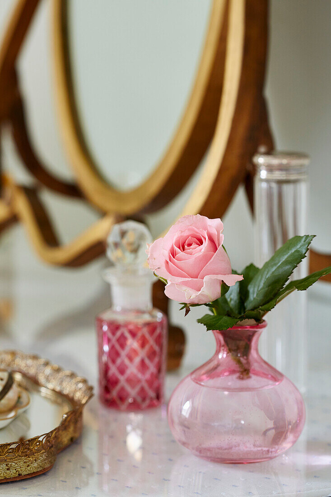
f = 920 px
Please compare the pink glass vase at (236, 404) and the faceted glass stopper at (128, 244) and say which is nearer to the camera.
The pink glass vase.
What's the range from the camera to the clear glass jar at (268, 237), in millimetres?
706 millimetres.
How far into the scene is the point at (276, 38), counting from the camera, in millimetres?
803 millimetres.
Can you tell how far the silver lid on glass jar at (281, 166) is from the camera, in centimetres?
68.8 centimetres.
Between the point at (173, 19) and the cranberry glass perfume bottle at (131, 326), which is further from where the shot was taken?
The point at (173, 19).
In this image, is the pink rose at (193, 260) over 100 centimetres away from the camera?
Nope.
